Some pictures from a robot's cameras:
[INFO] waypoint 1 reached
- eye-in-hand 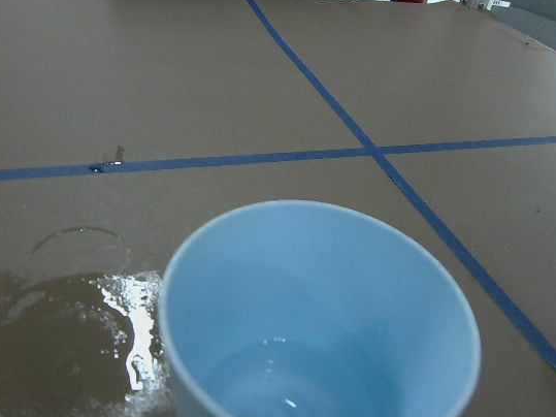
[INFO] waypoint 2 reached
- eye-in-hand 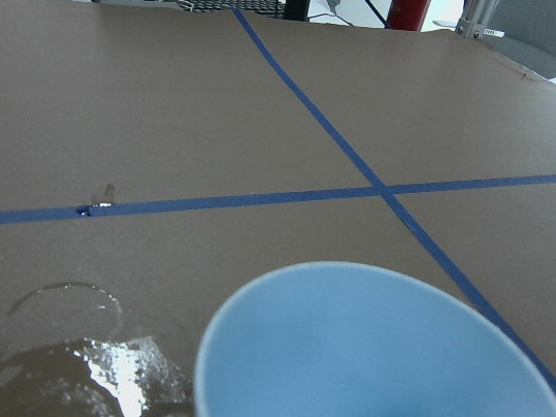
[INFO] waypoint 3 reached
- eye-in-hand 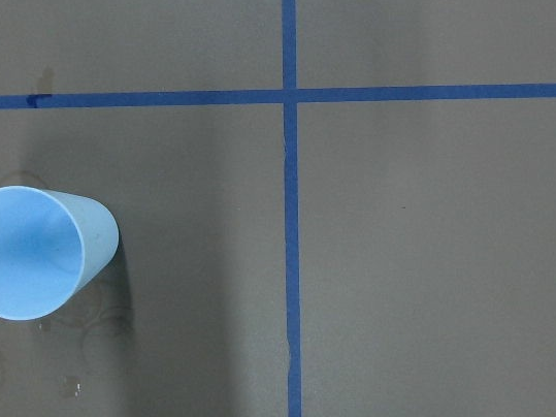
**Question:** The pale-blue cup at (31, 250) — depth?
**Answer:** 0.346 m.

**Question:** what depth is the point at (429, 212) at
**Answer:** 0.348 m.

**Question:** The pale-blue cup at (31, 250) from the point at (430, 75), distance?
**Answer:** 0.314 m.

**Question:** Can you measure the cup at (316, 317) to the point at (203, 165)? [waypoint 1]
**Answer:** 0.163 m.

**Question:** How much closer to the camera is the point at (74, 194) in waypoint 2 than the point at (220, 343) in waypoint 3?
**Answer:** 0.093 m.

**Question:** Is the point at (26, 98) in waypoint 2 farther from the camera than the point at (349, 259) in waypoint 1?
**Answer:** Yes.

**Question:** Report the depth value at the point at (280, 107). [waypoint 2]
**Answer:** 0.406 m.

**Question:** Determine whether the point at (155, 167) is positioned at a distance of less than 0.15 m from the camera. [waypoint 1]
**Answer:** No.

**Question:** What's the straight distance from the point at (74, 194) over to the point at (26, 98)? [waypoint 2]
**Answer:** 0.124 m.

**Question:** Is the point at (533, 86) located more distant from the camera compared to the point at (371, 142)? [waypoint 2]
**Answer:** Yes.

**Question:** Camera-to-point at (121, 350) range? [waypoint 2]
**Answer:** 0.194 m.

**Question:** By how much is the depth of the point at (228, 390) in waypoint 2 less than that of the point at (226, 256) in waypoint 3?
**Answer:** 0.203 m.

